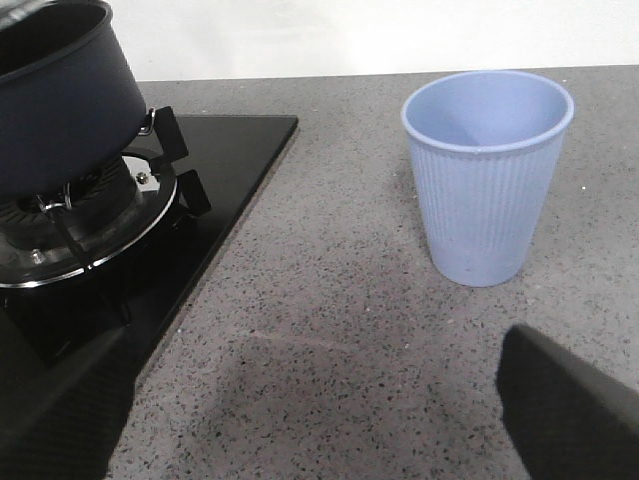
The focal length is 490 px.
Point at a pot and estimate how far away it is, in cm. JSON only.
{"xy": [72, 102], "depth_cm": 32.7}
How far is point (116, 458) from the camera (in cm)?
25.6
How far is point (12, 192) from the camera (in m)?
0.328
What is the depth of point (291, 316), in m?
0.310
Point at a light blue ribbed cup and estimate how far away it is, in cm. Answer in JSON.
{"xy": [486, 130], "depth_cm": 29.0}
